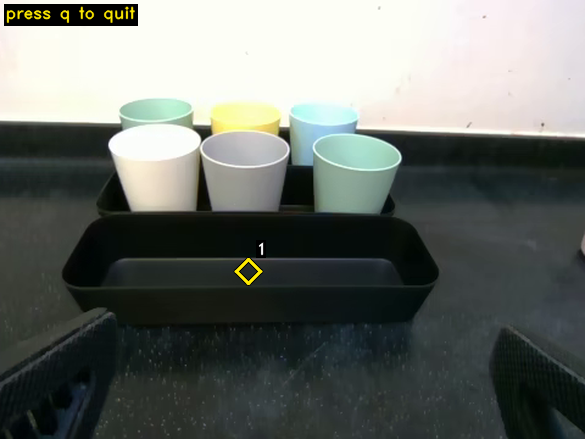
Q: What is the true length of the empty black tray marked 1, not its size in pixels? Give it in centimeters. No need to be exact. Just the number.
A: 26
